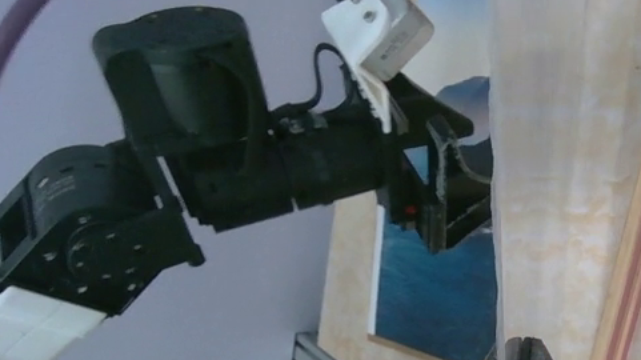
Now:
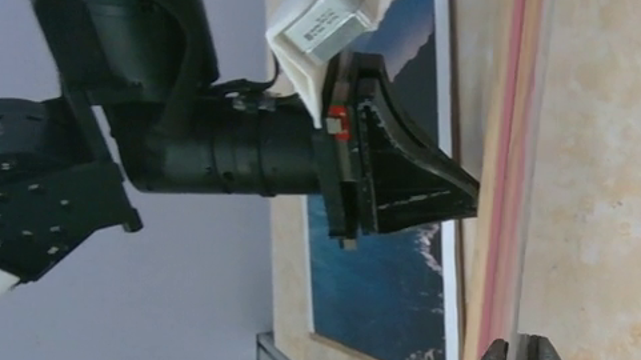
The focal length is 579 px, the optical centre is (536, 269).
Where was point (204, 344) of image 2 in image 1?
[249, 337]
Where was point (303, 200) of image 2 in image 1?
[379, 213]
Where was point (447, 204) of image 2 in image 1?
moved
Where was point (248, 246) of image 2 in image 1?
[303, 248]
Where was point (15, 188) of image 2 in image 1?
moved
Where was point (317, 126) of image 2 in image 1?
moved
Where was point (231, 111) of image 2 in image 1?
moved
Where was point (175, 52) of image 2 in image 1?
moved
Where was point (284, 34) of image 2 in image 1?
moved
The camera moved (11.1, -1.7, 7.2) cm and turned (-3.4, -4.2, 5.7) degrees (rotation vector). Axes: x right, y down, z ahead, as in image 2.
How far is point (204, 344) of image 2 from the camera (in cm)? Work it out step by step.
Same point in image 1: (249, 337)
Lens distortion: small
With the camera's turn undone = (249, 337) rotated by (3.4, 4.2, -5.7) degrees = (308, 326)
Parallax in x = 308 - 204 = 104 px
Pixels from centre = 308 - 536 = -228 px
Depth = (focal length · move right - pixels from centre · move ahead) / parallax = (579 · 11.1 - (-228) · 7.2) / 104 = (6426.9 - (-1641.6)) / 104 = 8068.5 / 104 = 77.6 cm
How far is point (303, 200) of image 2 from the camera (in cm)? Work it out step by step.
Same point in image 1: (379, 213)
Lens distortion: small
With the camera's turn undone = (379, 213) rotated by (3.4, 4.2, -5.7) degrees = (416, 193)
Parallax in x = 416 - 303 = 113 px
Pixels from centre = 416 - 536 = -120 px
Depth = (focal length · move right - pixels from centre · move ahead) / parallax = (579 · 11.1 - (-120) · 7.2) / 113 = (6426.9 - (-864)) / 113 = 7290.9 / 113 = 64.5 cm
